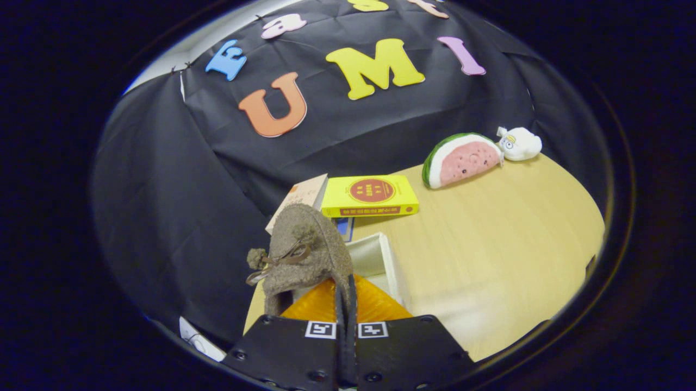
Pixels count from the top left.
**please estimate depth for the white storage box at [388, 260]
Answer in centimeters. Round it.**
21 centimetres

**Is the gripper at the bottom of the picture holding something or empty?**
The gripper is holding a shoe.

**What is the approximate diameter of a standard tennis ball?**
A standard tennis ball is approximately 6.7 centimetres in diameter.

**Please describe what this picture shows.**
A gripper holds a grey-brown shoe with a bow above a light wooden table bearing several objects, in front of a black cloth backdrop decorated with colourful letters.

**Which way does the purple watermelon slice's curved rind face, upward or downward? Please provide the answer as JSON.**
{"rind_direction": "upward", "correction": "The watermelon slice is not purple; it has pink flesh and a green rind."}

